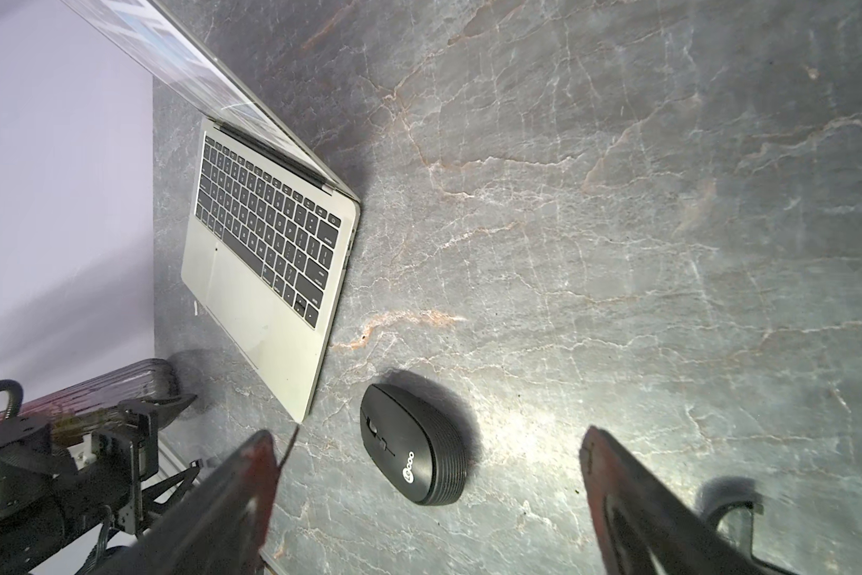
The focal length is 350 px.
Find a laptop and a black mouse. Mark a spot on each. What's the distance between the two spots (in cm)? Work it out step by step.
Laptop: at (274, 210), depth ≈ 36.4 cm
Black mouse: at (415, 448), depth ≈ 23.5 cm
Offset in the image plane ≈ 21.9 cm
Depth offset = 36.4 - 23.5 = 12.9 cm
Total distance = √(offset in the image plane² + depth offset²) = √(21.9² + 12.9²) = 25.4 cm
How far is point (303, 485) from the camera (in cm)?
35.7
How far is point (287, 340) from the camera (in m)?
0.356
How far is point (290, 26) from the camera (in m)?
0.352
